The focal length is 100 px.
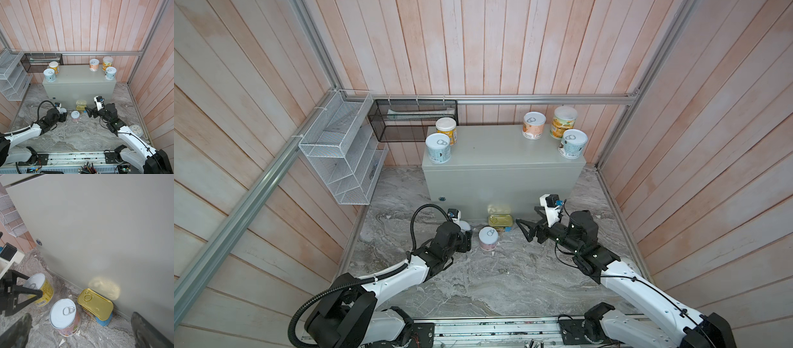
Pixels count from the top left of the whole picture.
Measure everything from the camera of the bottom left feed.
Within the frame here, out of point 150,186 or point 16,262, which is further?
point 16,262

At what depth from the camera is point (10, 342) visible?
6.2cm

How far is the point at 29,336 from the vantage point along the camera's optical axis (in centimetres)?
29.6

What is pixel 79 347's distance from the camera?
26.2 cm

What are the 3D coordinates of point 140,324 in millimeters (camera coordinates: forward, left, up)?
(84, -42, -47)

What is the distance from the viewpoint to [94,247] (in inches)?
7.68

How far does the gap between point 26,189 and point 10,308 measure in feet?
0.815

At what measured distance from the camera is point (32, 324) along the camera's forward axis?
1.052 feet

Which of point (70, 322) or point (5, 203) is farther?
point (5, 203)

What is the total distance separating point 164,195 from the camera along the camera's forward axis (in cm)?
9.8

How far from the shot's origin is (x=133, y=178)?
102 mm

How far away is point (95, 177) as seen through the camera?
0.396 feet

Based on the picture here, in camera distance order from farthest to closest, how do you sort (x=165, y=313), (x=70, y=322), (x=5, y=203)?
(x=5, y=203)
(x=70, y=322)
(x=165, y=313)

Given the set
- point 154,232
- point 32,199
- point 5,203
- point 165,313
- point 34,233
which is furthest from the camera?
point 5,203

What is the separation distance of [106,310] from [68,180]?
27.1 cm

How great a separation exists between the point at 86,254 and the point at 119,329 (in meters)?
0.209

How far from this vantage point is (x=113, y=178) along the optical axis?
11.1cm

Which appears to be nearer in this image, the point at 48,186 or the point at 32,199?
the point at 48,186

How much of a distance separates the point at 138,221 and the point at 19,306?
289mm

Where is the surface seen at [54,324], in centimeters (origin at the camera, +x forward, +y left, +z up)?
(25.3, 8.4, -15.0)

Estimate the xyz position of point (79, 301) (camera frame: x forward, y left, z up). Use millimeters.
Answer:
(299, 25, -111)

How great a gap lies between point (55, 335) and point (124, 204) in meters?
0.340

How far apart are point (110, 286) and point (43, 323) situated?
0.807 feet
